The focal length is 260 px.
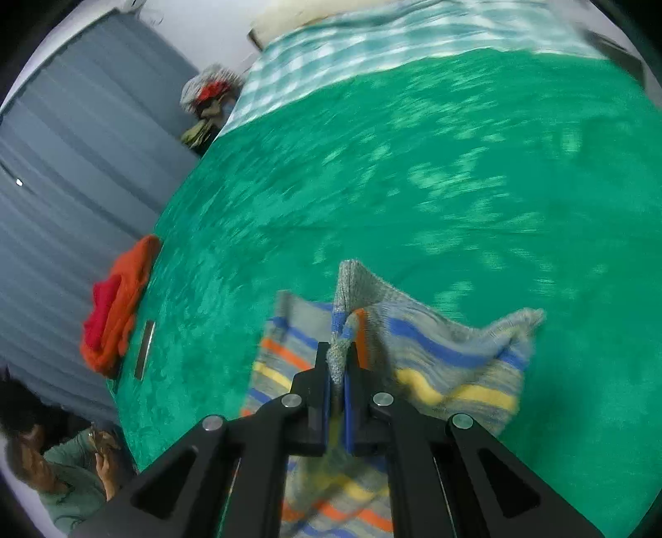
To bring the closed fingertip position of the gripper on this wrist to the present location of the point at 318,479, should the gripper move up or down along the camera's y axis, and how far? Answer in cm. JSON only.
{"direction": "down", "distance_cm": 7.4}

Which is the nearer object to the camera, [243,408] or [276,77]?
[243,408]

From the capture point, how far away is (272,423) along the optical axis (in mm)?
65

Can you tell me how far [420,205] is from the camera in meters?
0.247

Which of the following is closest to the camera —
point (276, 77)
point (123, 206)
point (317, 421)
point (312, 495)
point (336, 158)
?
point (317, 421)

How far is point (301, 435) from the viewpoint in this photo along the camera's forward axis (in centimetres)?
6.7

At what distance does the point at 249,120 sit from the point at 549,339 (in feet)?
4.140

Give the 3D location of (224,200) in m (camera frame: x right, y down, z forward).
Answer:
(-0.259, -0.196, 0.544)

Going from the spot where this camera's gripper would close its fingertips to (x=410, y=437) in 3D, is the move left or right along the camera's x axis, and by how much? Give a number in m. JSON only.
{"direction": "right", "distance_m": 0.020}

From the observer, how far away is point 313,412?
0.074m

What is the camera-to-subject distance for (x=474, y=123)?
0.261 metres

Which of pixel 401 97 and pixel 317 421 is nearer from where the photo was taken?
pixel 317 421

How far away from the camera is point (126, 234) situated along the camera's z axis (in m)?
1.351

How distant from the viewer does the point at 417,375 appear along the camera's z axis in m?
0.123

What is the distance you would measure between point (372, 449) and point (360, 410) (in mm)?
13

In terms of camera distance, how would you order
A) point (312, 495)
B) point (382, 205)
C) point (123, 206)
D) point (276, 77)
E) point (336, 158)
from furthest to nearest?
point (123, 206)
point (276, 77)
point (336, 158)
point (382, 205)
point (312, 495)

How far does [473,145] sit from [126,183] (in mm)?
1975

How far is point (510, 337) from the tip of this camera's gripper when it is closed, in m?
0.113

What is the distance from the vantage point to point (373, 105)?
42.0 cm

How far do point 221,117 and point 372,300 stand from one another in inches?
85.72

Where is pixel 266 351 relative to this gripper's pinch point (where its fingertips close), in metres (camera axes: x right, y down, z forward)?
(-0.070, 0.033, 0.117)

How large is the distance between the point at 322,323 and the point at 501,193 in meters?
0.218

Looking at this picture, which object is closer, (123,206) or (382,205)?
(382,205)

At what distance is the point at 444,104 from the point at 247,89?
1.335 m

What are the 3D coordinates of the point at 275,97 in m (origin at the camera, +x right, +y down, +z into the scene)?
(-0.277, -0.873, 0.943)

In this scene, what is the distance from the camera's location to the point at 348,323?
115 millimetres

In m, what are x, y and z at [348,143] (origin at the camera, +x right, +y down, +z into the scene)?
(0.025, -0.232, 0.380)
